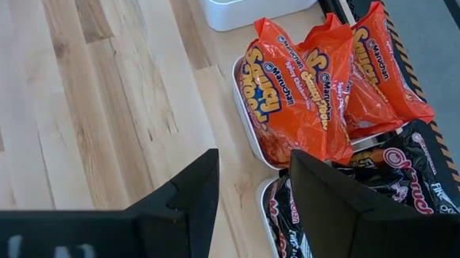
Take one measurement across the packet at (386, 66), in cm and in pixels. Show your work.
Actual span ≈ 12.7 cm
Opposite edges: (363, 17), (412, 119)
Span in the image = √((412 − 363)² + (119 − 17)²) = 113 px
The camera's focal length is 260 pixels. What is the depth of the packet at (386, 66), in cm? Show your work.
Distance from the camera = focal length × actual span ÷ span in the image = 260 × 12.7 ÷ 113 = 29.2 cm
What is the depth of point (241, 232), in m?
0.340
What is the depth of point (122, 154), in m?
0.342
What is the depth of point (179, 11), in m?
0.387
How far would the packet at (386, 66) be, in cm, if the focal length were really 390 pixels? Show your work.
Distance from the camera = focal length × actual span ÷ span in the image = 390 × 12.7 ÷ 113 = 43.8 cm
